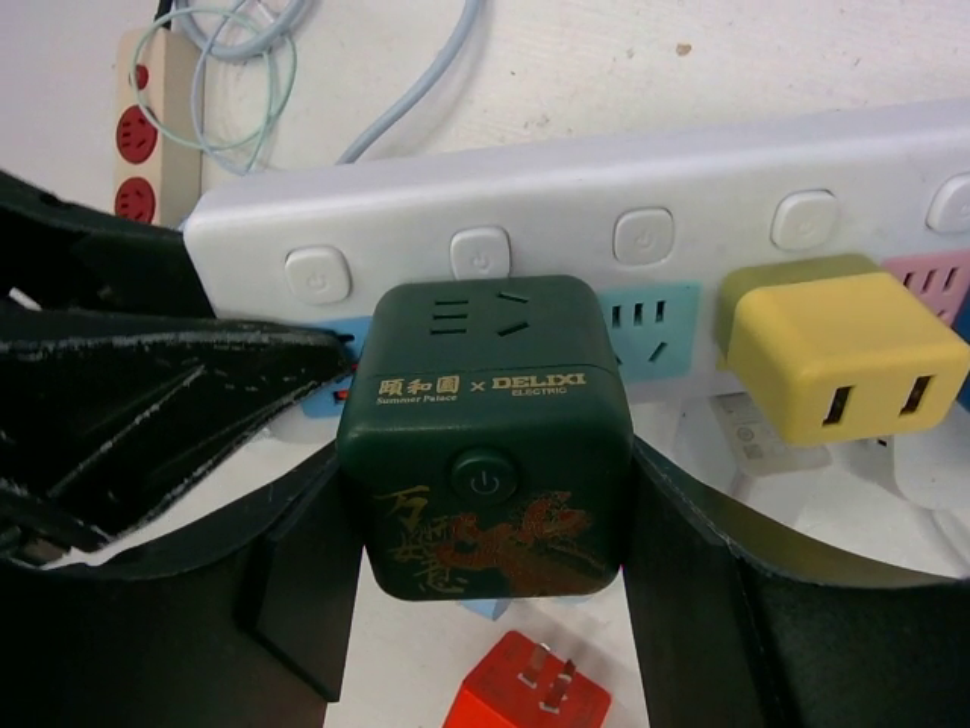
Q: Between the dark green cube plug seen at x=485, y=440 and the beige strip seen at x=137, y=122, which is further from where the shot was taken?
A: The beige strip.
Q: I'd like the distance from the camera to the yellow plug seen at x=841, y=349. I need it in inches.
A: About 4.9 inches.
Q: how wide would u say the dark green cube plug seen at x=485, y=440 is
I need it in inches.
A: About 2.2 inches.
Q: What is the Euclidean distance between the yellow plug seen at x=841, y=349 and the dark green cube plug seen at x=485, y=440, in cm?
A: About 7.9 centimetres.
